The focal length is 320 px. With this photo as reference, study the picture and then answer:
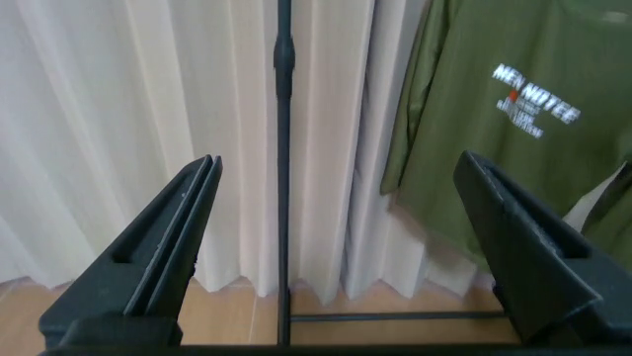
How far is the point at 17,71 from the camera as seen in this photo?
0.667m

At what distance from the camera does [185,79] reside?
2.136 ft

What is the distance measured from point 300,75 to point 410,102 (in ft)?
0.802

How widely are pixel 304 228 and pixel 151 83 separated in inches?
21.96

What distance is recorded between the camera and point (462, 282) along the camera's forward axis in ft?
3.313

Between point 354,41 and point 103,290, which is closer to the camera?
point 103,290

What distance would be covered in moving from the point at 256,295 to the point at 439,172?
719 mm

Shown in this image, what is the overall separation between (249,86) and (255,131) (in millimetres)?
103

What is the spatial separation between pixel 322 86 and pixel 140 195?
1.836 feet

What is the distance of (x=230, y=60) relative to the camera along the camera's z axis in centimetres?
68.4

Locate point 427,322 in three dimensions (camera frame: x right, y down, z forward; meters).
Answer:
(0.364, 0.454, 1.001)

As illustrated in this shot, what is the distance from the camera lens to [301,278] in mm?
1098

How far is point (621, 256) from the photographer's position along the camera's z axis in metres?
0.490

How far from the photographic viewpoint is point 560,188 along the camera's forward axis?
1.728 feet

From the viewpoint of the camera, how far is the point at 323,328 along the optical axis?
98.1cm

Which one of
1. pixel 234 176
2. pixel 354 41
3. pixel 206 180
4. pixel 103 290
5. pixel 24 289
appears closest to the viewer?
pixel 103 290

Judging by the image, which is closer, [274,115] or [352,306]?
[274,115]

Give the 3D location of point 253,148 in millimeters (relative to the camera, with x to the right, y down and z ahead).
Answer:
(-137, -69, 768)

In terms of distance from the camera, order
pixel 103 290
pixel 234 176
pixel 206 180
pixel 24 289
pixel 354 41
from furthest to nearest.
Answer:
pixel 24 289 → pixel 234 176 → pixel 354 41 → pixel 206 180 → pixel 103 290

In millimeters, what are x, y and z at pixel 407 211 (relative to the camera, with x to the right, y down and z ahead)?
(242, 84, 811)

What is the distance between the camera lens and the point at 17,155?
0.774 meters

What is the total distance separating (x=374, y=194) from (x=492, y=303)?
2.061ft

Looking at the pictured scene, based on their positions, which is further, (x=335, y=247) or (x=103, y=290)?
(x=335, y=247)
